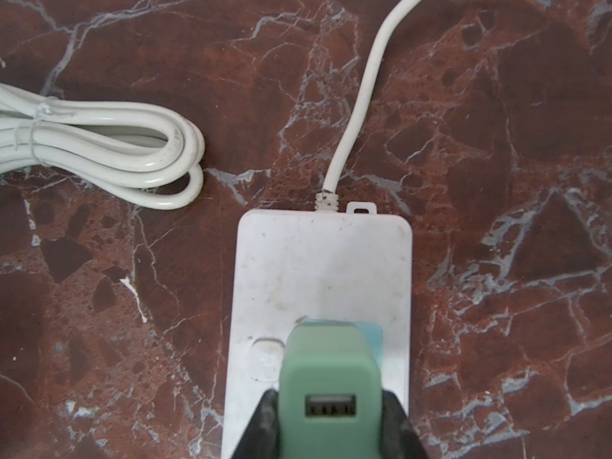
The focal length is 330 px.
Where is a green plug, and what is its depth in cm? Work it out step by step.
Position in the image: (329, 378)
Edges: (278, 415), (381, 415)
Size in the image = 381 − 278 = 103 px
Real size ≈ 2.4 cm
Depth = focal length × real size ÷ size in the image = 330 × 2.4 ÷ 103 = 7.7 cm
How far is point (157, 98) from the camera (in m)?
0.20
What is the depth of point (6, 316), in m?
0.19
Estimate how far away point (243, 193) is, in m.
0.18
